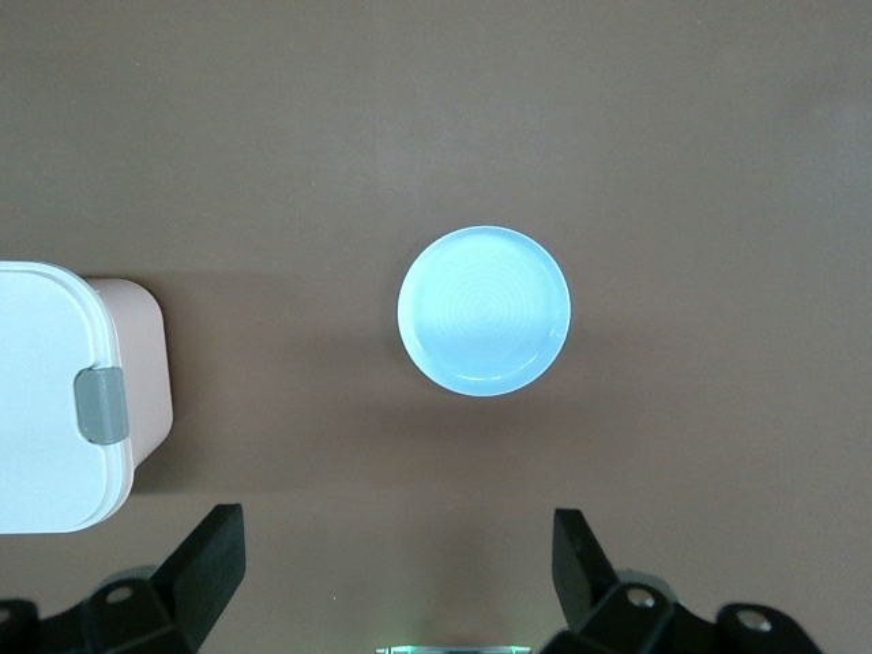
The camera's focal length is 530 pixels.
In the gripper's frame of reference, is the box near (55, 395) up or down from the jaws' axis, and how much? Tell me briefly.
The gripper should go 2.8 centimetres down.
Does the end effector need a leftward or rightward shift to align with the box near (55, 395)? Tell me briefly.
Looks like left.
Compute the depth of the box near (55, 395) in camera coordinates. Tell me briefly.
It's roughly 43.9 centimetres from the lens.
